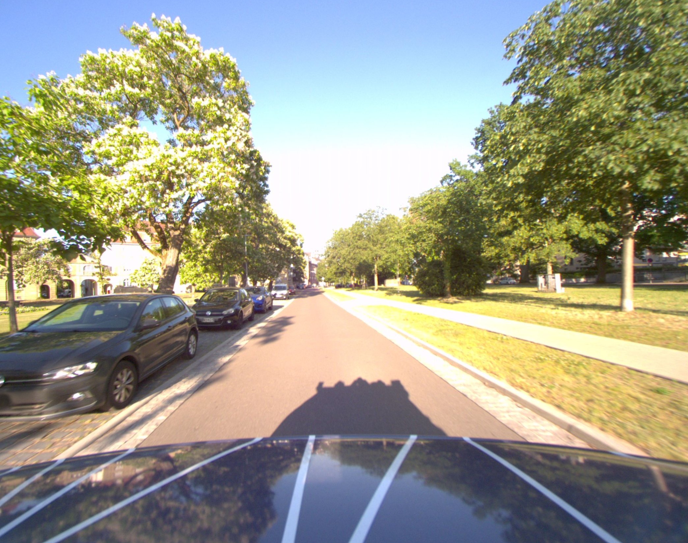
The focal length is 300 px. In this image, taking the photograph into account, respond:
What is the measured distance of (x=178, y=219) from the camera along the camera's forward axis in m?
20.6

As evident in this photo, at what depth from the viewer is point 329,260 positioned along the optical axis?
181 ft

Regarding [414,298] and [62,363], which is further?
[414,298]

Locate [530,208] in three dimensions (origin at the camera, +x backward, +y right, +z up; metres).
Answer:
(-11.09, 6.25, 2.12)

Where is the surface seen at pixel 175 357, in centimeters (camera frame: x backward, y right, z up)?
(-501, -304, -155)

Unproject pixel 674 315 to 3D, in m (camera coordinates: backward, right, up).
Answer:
(-10.29, 10.01, -1.38)

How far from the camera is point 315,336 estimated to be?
29.5 ft

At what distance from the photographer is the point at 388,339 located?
342 inches

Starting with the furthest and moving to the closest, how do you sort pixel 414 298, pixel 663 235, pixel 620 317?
pixel 663 235
pixel 414 298
pixel 620 317

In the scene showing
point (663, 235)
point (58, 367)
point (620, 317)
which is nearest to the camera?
point (58, 367)

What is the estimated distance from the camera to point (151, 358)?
4.25 m

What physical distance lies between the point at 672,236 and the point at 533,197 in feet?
80.9

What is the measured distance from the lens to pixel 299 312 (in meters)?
17.2

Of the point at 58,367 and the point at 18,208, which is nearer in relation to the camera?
the point at 58,367

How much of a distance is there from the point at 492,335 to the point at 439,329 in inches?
66.2

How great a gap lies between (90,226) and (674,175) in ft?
48.9

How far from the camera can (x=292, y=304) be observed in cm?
2506

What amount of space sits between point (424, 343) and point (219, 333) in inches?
261

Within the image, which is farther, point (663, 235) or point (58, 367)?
point (663, 235)

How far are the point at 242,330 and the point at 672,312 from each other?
14330 millimetres

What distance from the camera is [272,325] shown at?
462 inches

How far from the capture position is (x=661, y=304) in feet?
44.5

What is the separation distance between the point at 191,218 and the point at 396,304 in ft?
47.3
